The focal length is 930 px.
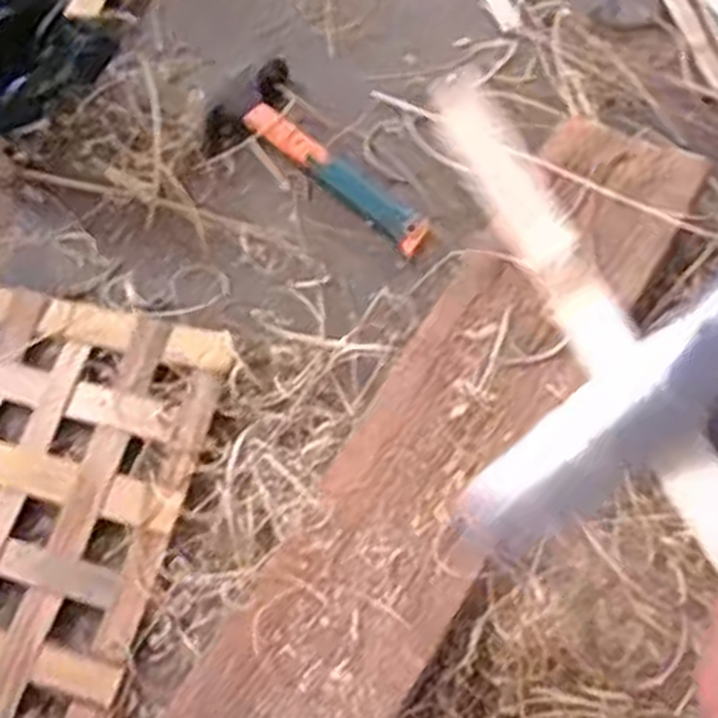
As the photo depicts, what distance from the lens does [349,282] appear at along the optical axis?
0.69 metres

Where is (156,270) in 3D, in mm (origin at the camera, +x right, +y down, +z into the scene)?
(-151, -66, 688)

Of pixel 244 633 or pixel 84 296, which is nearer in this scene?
pixel 244 633

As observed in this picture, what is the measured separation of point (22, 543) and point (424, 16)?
52.6 cm

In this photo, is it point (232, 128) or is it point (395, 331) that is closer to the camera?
point (395, 331)

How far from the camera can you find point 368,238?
27.53 inches

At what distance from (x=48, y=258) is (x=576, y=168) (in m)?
0.40

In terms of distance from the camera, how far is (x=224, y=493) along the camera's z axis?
2.018ft

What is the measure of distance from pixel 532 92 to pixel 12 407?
466 millimetres

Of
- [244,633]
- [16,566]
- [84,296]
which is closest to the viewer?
[244,633]

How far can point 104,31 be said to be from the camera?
2.535 ft

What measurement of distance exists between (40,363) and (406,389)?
0.871 feet

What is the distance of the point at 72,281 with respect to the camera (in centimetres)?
68.8

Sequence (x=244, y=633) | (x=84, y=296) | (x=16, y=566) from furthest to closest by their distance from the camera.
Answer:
1. (x=84, y=296)
2. (x=16, y=566)
3. (x=244, y=633)

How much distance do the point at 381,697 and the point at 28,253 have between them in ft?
1.35

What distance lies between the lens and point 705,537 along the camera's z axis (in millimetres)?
295

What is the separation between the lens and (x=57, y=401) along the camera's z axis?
653 millimetres

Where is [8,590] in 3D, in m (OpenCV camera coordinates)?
(-0.225, 0.148, 0.607)

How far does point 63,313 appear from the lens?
2.222ft

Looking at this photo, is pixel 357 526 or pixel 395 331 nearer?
pixel 357 526

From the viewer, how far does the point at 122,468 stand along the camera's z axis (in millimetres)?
628

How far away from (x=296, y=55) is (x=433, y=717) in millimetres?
514

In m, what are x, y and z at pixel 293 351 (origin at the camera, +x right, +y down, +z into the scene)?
(-0.047, -0.006, 0.663)
